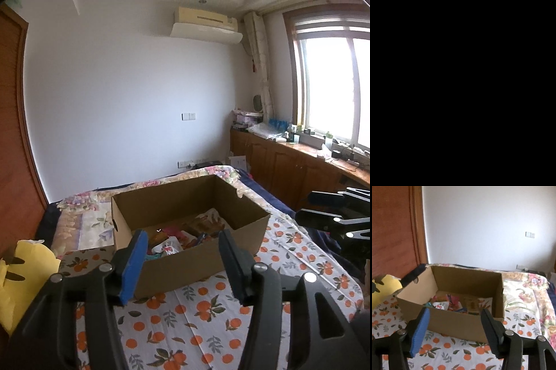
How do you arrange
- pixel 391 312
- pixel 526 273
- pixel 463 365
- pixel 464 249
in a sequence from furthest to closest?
pixel 464 249, pixel 526 273, pixel 391 312, pixel 463 365

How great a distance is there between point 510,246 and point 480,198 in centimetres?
97.1

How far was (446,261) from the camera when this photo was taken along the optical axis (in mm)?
2357

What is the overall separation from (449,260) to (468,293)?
1.889m

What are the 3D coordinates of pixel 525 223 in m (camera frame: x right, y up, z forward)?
(1.023, 0.888, 1.570)

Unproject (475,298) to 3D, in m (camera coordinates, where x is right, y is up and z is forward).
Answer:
(0.049, -0.087, 0.493)

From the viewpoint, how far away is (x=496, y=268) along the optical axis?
6.906 ft

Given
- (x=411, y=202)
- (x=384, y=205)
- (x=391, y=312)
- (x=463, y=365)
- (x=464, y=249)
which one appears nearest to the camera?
(x=463, y=365)

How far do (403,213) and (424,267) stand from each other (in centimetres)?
64.1

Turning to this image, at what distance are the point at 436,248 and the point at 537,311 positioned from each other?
6.866 ft

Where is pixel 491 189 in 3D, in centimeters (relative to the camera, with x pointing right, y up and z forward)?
(48.4, 145.9, 145.0)

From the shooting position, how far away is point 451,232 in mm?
2024

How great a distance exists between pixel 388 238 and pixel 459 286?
79.0 centimetres

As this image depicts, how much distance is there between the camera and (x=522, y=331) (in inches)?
12.95

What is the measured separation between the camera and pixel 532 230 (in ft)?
5.137

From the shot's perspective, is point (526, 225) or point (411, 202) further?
point (526, 225)

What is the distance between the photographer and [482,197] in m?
1.566

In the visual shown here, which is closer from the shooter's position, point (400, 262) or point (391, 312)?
point (391, 312)

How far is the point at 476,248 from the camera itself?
2035 mm

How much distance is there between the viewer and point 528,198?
52.52 inches

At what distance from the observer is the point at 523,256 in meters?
1.830

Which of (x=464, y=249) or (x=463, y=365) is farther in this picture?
(x=464, y=249)

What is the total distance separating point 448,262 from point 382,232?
167.5cm
